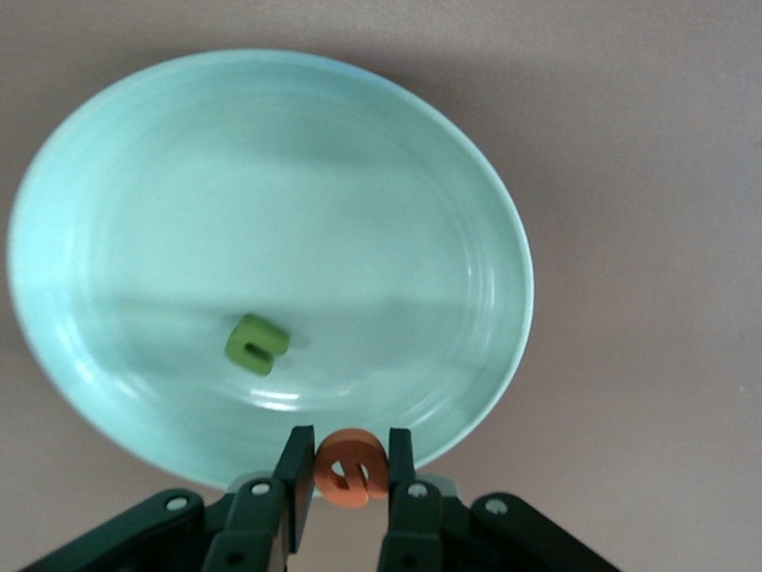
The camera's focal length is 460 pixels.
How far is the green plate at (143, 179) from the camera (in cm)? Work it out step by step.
Real size ~ 18.8 cm
Edge pixels: (11, 292), (527, 238)
Size in pixels = sqrt((527 - 11)**2 + (292 - 238)**2) = 519 px
Depth = focal length * real size / size in pixels = 460 * 18.8 / 519 = 16.7 cm
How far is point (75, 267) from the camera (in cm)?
17.9
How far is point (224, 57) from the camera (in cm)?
13.5
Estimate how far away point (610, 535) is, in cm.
29.5
